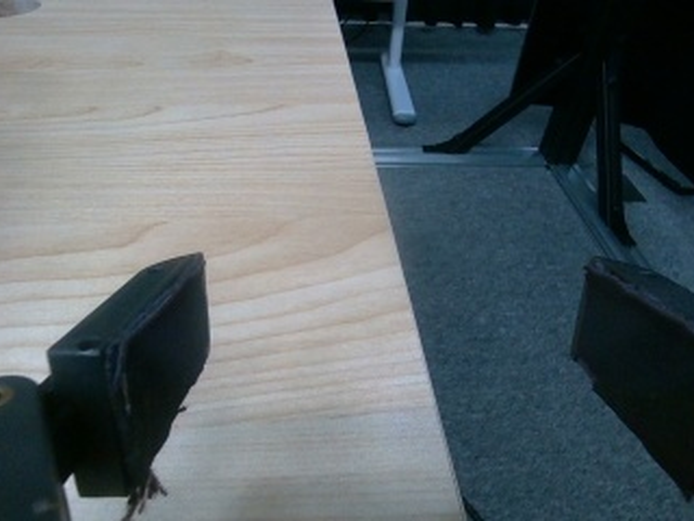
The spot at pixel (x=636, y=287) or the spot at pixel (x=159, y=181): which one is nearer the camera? It's the spot at pixel (x=636, y=287).
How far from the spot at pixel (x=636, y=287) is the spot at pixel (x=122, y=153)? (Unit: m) 0.213 meters or so.
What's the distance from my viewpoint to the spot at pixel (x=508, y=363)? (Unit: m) 0.862 meters.
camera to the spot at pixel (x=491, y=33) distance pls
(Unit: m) I'd estimate 2.075 meters.
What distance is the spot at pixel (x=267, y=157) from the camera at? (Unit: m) Roughly 0.220 meters from the viewpoint.
